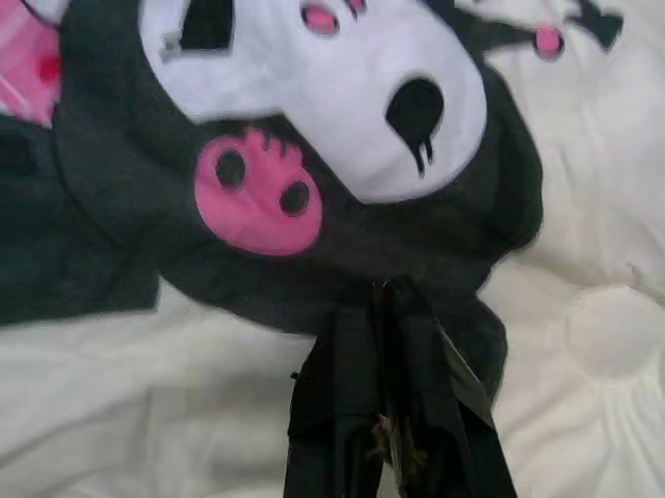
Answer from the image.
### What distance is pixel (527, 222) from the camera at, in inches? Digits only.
4.9

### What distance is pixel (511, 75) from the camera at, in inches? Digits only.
5.1

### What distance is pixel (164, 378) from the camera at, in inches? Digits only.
4.1

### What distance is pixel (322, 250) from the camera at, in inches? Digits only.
4.3

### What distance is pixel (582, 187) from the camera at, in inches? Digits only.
5.4

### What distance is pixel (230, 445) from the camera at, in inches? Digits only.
4.1

